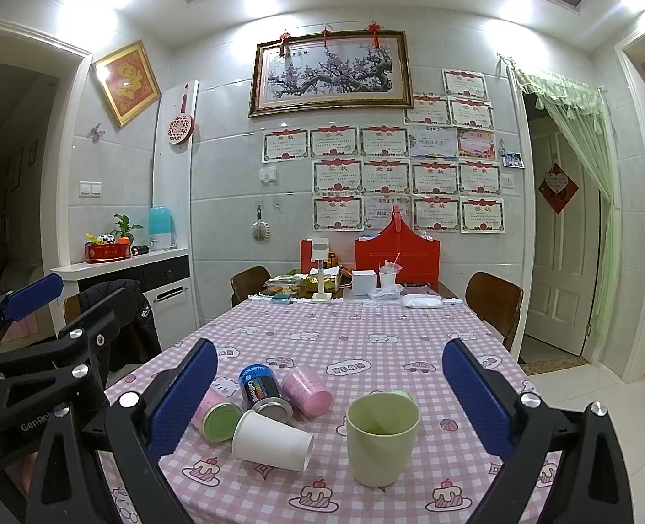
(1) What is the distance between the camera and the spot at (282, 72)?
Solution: Relative to the camera, the spot at (282, 72) sits at a depth of 1.47 metres.
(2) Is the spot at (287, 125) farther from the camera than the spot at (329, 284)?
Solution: yes
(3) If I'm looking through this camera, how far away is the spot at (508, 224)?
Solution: The spot at (508, 224) has a depth from the camera of 1.37 metres.
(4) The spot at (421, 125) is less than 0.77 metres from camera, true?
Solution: no
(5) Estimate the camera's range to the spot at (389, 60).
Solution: From where the picture was taken, the spot at (389, 60) is about 1.34 metres away.
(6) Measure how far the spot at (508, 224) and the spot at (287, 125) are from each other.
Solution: In the real scene, the spot at (508, 224) and the spot at (287, 125) are separated by 1.42 metres, point to point.
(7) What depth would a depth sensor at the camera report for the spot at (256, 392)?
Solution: The camera is separated from the spot at (256, 392) by 0.37 metres.
